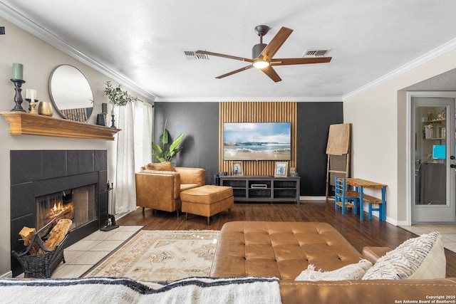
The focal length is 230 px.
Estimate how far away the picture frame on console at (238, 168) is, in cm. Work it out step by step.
Edge pixels: (237, 161), (237, 175)
Real size ≈ 35.1 cm
Size in pixels = 175 - 161 = 14 px
Depth = focal length · real size / size in pixels = 230 · 35.1 / 14 = 576.6 cm
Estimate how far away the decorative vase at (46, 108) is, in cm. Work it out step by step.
Edge pixels: (45, 101), (45, 116)
Real size ≈ 14.8 cm
Size in pixels = 116 - 101 = 15 px
Depth = focal length · real size / size in pixels = 230 · 14.8 / 15 = 226.9 cm
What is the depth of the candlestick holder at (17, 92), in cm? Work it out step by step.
Edge pixels: (17, 79), (18, 111)
Real size ≈ 29.4 cm
Size in pixels = √((18 - 17)² + (111 - 79)²) = 32 px
Depth = focal length · real size / size in pixels = 230 · 29.4 / 32 = 211.3 cm
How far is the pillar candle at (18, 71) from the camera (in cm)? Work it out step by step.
Edge pixels: (17, 62), (17, 79)
Real size ≈ 15.1 cm
Size in pixels = 79 - 62 = 17 px
Depth = focal length · real size / size in pixels = 230 · 15.1 / 17 = 204.3 cm
